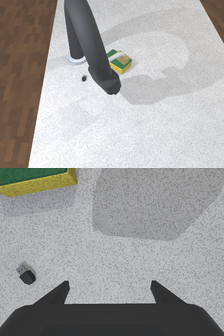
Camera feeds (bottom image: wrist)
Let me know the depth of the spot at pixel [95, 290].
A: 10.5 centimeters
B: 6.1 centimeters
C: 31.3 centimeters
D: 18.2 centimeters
D
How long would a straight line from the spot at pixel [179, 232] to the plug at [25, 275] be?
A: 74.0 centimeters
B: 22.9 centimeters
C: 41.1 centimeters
B
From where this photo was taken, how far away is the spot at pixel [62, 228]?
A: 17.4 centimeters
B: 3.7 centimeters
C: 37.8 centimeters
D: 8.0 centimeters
A
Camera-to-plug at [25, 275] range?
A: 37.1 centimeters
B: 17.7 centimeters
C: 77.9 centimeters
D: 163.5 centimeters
B
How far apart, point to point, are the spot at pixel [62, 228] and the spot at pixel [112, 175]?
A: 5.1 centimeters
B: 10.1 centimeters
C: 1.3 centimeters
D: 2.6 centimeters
B
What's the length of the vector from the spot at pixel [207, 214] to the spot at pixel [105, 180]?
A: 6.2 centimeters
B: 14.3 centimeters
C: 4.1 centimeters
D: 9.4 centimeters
B
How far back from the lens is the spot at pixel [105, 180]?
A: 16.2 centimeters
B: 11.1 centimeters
A
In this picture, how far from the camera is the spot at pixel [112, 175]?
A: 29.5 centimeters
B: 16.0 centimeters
B
